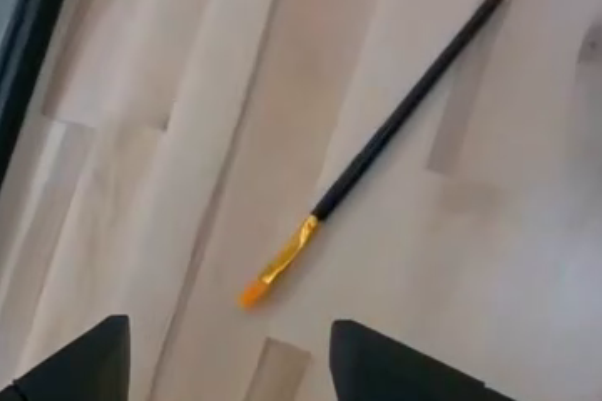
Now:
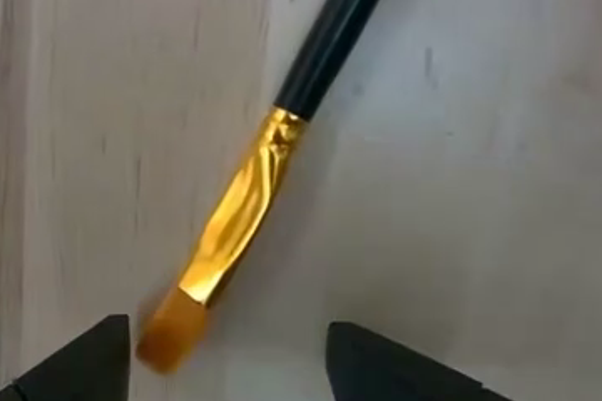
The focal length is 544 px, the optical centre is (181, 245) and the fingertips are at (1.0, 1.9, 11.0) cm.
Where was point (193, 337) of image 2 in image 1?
[261, 298]
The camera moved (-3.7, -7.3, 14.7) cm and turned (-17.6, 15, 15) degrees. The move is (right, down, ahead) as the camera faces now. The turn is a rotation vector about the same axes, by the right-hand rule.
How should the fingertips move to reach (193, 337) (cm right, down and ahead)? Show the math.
Same point in image 1: (261, 298)
Lens distortion: small
Without the rotation = (261, 298) rotated by (17.6, -15, -15) degrees = (107, 126)
Parallax in y = 126 - 337 = -211 px
Pixels from centre = 126 - 245 = -119 px
Depth = (focal length × move down - pixels from centre × move ahead) / parallax = (544 × (-7.3) - (-119) × 14.7) / (-211) = (-3971.2 - (-1749.3)) / (-211) = -2221.9 / (-211) = 10.5 cm
Right of the camera = (x - centre x) × depth / focal length = (193 - 181) × 10.5 / 544 = 0.2 cm
Down from the camera = (y - centre y) × depth / focal length = (337 - 245) × 10.5 / 544 = 1.8 cm
Offset = (right, down, depth) - fingertips = (0.2, 1.8, 10.5) - (1.0, 1.9, 11.0) = (-0.8, -0.1, -0.5) cm
Between the fingers? yes
